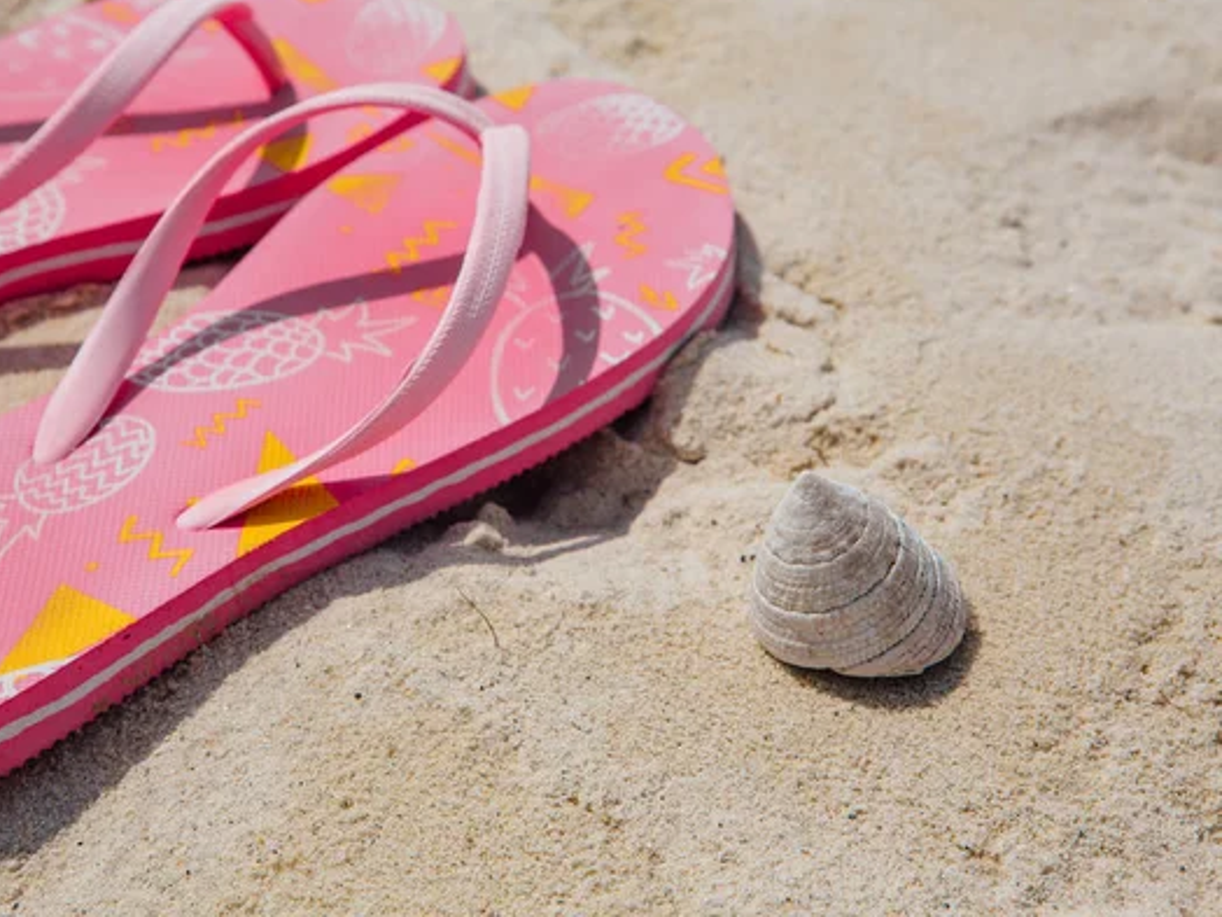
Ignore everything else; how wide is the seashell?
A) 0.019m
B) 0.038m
B) 0.038m

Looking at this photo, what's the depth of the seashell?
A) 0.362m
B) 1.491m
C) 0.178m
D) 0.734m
A) 0.362m

